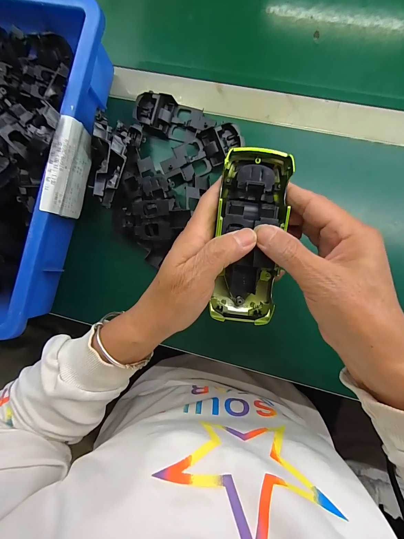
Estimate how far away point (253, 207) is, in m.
0.193
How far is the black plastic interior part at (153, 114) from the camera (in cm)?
32.6
